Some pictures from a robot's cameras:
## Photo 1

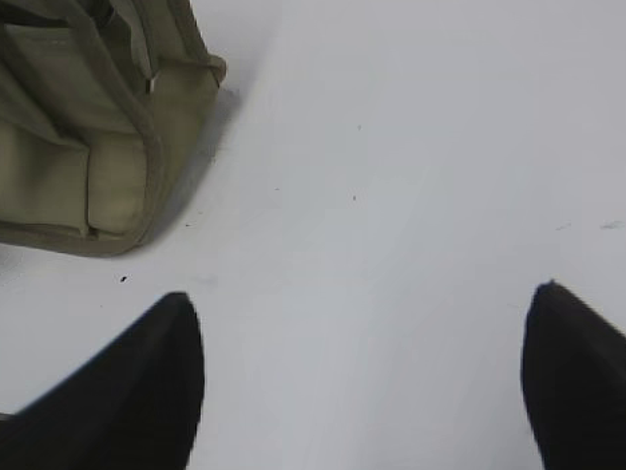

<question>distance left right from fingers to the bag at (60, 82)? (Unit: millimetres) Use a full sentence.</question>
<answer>In the left-right direction, the bag at (60, 82) is displaced from the claw by 142 mm to the left.</answer>
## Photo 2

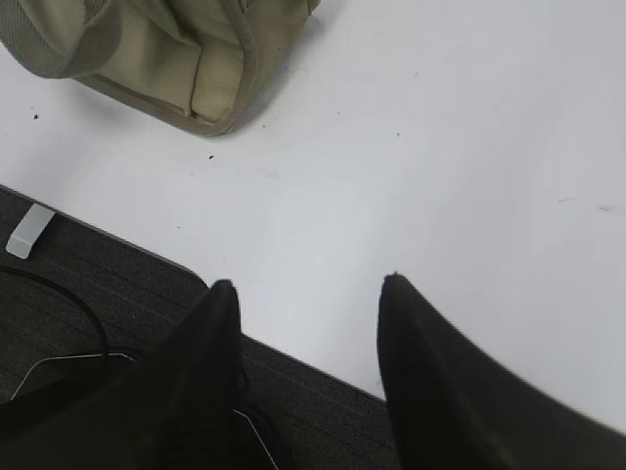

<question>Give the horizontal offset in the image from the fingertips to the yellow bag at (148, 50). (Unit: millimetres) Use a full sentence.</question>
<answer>Seen from the wrist camera, the yellow bag at (148, 50) is offset from the fingertips by 108 mm to the left.</answer>
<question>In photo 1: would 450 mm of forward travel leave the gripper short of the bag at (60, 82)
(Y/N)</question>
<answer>N</answer>
